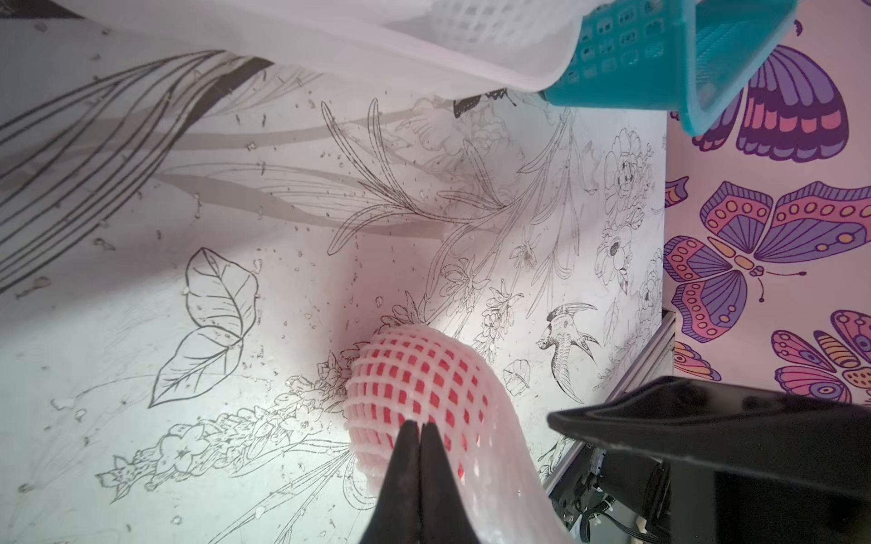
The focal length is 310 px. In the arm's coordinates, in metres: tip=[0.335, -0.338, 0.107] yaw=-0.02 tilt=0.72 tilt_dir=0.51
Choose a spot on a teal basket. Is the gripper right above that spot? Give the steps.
Teal basket: at (660, 53)
Where the gripper would land: (318, 346)
Gap right in the image ≈ 0.162 m
Gap up in the image ≈ 0.149 m
Image right, in the arm's axes = (cos(yaw), sin(yaw)) = (cos(-0.02), sin(-0.02)) = (1.000, -0.020)
Image up, in the arm's axes = (-sin(yaw), cos(yaw)) = (0.020, 1.000)
Move = gap right · image right + gap up · image up = 0.162 · (1.000, -0.020) + 0.149 · (0.020, 1.000) = (0.165, 0.146) m
Target = tip + move = (0.335, -0.338) + (0.165, 0.146) = (0.500, -0.192) m
Length of the move = √(0.165² + 0.146²) = 0.220 m
Lined up (within 0.02 m)? 0.220 ≥ 0.02, so no
